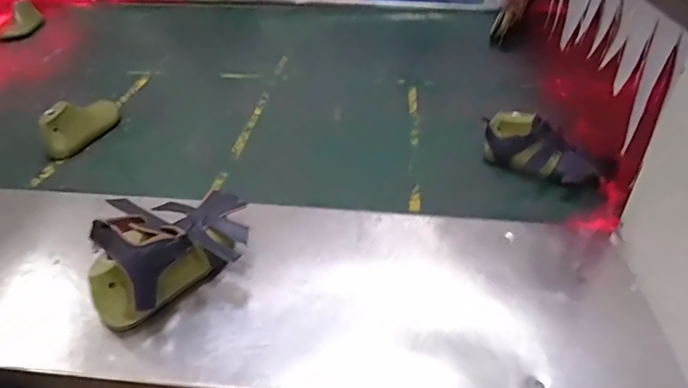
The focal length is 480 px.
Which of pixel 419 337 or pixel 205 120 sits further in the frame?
pixel 205 120

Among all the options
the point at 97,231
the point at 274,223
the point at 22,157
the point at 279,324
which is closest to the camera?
the point at 97,231

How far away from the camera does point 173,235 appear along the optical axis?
1.467 ft

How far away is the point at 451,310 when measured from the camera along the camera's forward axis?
18.64 inches

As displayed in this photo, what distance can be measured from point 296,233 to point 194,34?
945mm

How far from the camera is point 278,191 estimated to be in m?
0.824

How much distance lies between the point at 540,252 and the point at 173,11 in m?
1.381

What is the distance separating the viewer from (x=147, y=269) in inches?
16.91

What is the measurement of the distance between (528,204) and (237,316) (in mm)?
395

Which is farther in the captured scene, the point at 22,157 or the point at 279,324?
the point at 22,157

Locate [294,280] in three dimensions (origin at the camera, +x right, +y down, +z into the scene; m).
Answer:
(-0.054, 0.093, 0.521)

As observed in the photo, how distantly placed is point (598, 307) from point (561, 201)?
0.187m

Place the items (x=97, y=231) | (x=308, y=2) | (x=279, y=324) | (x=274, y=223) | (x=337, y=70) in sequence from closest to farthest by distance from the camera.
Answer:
(x=97, y=231)
(x=279, y=324)
(x=274, y=223)
(x=337, y=70)
(x=308, y=2)

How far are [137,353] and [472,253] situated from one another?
13.77 inches

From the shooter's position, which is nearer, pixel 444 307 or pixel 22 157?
pixel 444 307

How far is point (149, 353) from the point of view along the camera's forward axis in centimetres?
43.9

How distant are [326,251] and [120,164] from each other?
0.407 m

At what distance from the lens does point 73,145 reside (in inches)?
29.07

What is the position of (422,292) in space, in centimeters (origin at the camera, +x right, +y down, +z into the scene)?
(8.0, 10.0, 49.5)

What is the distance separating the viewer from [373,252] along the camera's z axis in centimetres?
54.2

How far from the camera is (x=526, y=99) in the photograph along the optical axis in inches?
37.87

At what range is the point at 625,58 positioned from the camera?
553 millimetres

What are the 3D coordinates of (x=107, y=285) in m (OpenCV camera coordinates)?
(-0.209, 0.081, 0.427)
